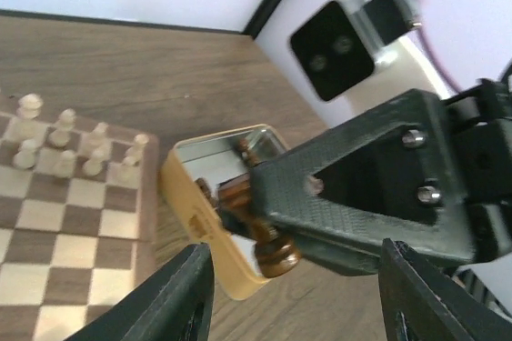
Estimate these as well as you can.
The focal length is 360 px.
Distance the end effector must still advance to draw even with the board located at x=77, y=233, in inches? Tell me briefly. Around 6.7 inches to go.
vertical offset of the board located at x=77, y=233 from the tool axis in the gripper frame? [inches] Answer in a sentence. The gripper should go 5.3 inches down.
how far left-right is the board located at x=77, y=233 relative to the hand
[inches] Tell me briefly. Something like 7.5 inches left.
